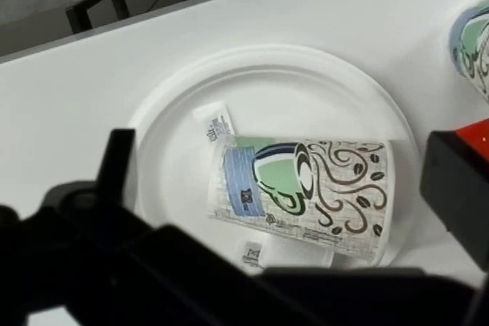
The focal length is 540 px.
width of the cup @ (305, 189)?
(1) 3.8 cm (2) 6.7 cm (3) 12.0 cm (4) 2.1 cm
(2)
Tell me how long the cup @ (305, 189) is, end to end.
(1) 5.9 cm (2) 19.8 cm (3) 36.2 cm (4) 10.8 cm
(4)
